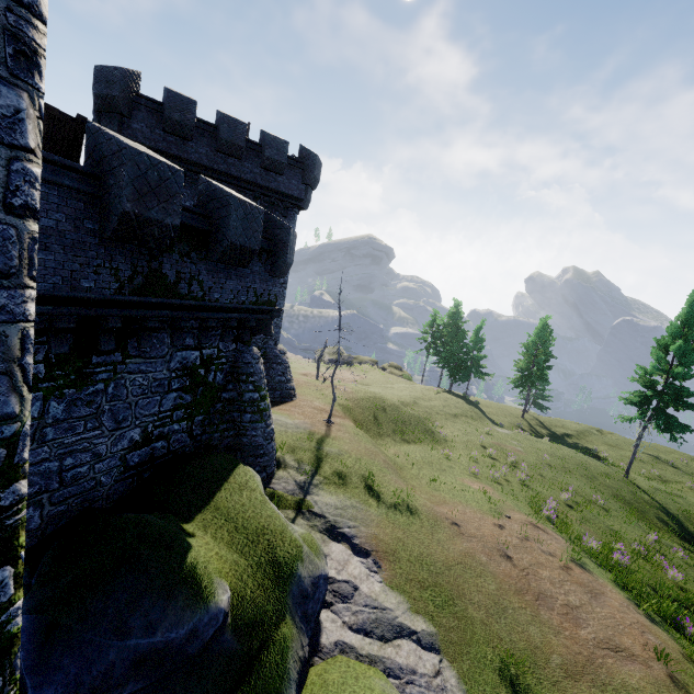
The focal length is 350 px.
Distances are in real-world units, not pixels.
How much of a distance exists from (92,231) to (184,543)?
7169mm

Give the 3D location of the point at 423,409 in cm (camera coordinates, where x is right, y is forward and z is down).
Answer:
(740, 3399, 605)

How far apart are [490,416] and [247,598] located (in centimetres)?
4216

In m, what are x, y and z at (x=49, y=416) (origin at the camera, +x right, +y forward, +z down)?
(-6.56, 7.71, 1.52)

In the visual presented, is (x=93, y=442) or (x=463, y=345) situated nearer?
(x=93, y=442)

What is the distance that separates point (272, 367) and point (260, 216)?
13513mm

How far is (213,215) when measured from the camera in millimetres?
9912

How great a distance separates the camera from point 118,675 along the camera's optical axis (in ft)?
21.5

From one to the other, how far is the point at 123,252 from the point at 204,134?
1381 centimetres

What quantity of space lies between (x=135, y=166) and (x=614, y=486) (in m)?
34.2

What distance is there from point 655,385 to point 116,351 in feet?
117

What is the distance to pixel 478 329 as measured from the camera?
45.4 m

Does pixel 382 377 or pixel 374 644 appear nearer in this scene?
pixel 374 644

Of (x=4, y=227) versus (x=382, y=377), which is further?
(x=382, y=377)

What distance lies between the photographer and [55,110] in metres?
7.04

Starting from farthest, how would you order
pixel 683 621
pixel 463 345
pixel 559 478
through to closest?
pixel 463 345 → pixel 559 478 → pixel 683 621

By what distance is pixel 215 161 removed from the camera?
61.5 feet

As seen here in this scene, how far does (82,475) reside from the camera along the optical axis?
8.64 m

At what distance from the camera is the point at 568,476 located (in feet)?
83.8

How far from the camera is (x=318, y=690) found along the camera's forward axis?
7.50 metres

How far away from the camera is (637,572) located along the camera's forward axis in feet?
49.7

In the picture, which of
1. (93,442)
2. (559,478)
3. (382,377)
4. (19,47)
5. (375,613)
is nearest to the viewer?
(19,47)

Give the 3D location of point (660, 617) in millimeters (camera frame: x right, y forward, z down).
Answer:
(10292, 11592, 8895)
